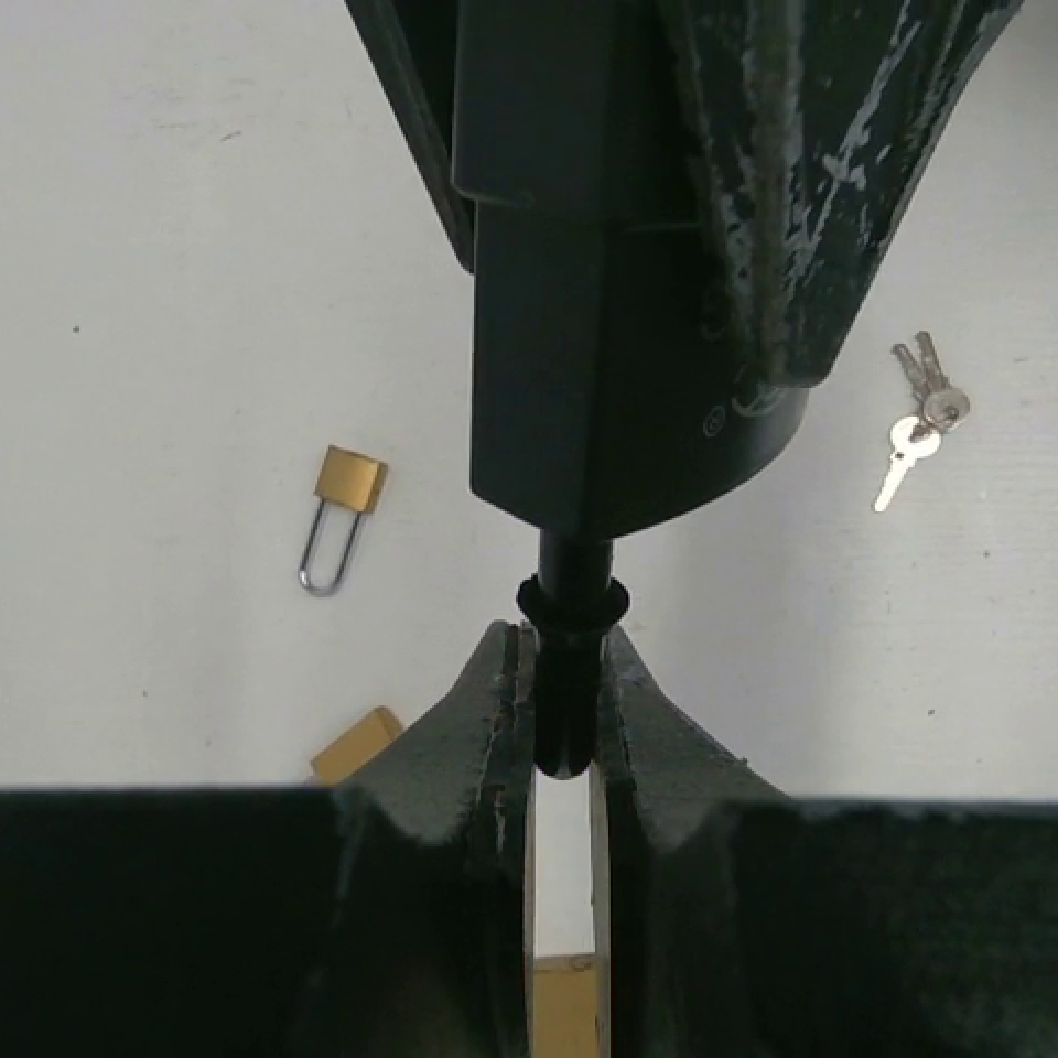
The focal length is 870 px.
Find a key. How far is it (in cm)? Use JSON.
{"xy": [915, 439], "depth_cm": 37.1}
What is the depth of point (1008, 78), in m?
0.37
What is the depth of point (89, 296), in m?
0.47
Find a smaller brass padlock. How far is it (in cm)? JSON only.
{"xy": [353, 479], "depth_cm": 41.9}
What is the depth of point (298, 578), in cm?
43.6
